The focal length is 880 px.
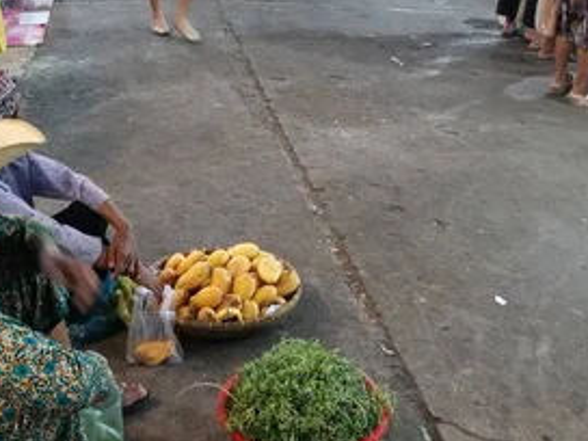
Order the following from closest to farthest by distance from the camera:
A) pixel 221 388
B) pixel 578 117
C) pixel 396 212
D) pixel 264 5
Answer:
pixel 221 388
pixel 396 212
pixel 578 117
pixel 264 5

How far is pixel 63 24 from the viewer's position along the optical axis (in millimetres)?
6854

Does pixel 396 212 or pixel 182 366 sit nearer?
pixel 182 366

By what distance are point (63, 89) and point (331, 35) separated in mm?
2440

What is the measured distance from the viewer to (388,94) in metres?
5.93

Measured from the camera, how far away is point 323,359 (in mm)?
2647

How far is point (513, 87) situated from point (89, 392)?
4.80m

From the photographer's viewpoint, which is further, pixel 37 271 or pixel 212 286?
pixel 212 286

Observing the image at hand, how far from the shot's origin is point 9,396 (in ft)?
6.69

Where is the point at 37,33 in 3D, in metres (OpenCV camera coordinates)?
(-1.94, -1.42, 6.57)

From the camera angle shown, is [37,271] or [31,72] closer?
[37,271]

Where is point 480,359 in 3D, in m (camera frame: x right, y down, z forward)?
(0.69, 0.51, 3.32)

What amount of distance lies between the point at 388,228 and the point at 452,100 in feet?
6.55

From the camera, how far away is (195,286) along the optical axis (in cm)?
330

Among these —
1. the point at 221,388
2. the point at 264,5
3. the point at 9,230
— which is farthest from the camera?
the point at 264,5

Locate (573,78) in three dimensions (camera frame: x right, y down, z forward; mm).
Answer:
(1994, -1014, 6310)

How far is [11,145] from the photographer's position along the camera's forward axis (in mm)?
2079

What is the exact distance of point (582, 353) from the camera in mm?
3395

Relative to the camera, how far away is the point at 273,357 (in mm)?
2670

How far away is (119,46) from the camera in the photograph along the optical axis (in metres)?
6.42

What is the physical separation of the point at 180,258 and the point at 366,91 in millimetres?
2837

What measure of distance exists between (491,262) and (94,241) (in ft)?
6.05

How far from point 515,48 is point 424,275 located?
12.8ft
